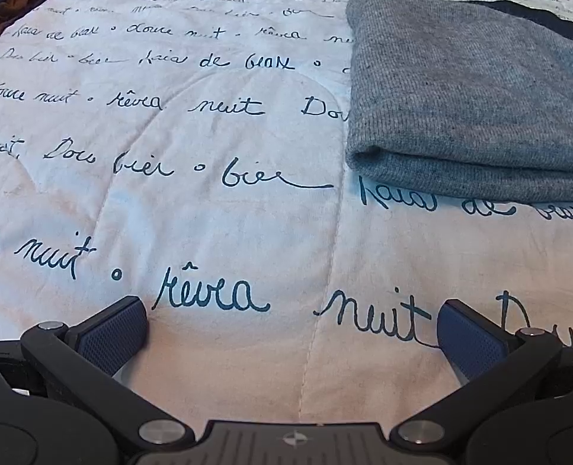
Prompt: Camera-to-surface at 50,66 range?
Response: 26.7 cm

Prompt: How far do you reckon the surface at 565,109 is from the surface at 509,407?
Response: 17.7 cm

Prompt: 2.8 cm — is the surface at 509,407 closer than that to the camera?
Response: no

